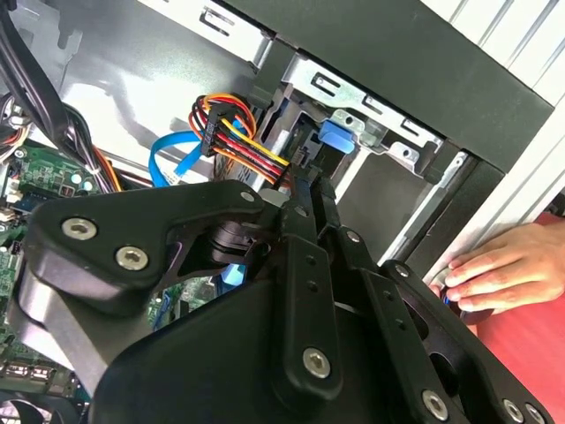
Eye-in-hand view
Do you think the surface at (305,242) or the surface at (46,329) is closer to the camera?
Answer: surface at (46,329)
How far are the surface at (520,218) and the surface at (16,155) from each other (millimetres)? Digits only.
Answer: 536
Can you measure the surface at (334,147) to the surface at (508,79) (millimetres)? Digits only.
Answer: 80
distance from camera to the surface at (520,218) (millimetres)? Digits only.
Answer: 434
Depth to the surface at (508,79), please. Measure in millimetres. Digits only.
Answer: 149
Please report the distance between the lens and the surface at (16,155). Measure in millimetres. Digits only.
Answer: 270
